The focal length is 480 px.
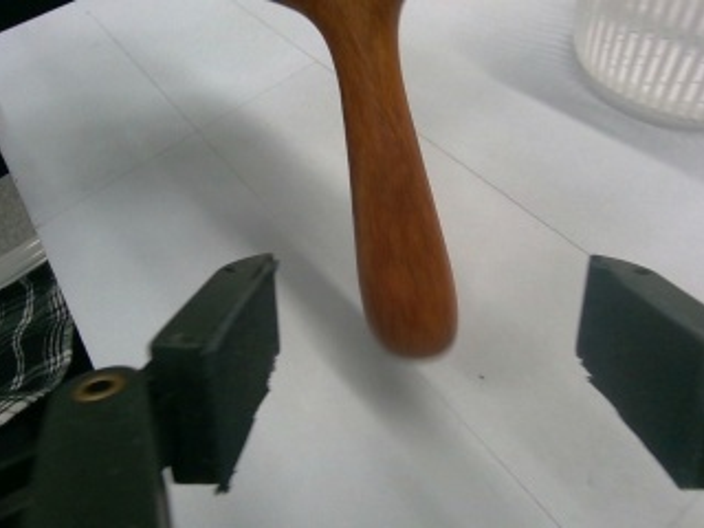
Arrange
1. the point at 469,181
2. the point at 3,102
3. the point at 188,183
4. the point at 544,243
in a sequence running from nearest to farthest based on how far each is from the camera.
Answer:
the point at 544,243 → the point at 469,181 → the point at 188,183 → the point at 3,102

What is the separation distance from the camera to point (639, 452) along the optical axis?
160mm

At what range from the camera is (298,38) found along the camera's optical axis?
346mm

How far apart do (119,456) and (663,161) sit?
0.258 meters

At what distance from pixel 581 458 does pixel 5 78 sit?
0.464 meters

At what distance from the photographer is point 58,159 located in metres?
0.318

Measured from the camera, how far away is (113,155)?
0.311 meters

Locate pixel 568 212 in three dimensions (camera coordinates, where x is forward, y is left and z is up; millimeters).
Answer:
(220, -103, 25)

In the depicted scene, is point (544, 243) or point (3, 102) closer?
point (544, 243)

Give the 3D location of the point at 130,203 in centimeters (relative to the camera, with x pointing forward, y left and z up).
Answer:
(28.2, 12.6, 3.5)

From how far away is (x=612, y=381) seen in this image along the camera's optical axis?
0.293ft

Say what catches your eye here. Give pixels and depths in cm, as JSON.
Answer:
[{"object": "handle", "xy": [394, 240], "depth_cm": 15.5}]

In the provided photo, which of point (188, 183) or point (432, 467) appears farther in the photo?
point (188, 183)

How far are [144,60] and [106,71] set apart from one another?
1.12 inches

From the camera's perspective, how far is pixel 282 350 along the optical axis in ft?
0.691

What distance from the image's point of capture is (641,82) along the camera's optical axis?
23.8 centimetres

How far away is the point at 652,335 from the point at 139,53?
1.322 ft

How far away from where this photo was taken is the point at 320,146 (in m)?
0.278
